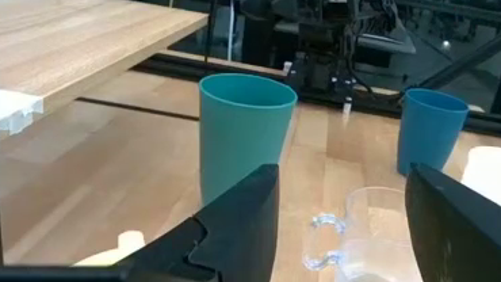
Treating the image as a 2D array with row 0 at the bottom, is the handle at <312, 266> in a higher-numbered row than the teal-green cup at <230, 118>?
no
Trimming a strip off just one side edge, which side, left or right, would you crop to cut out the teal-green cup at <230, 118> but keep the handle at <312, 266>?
left
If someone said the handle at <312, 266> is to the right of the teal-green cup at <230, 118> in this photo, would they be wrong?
no
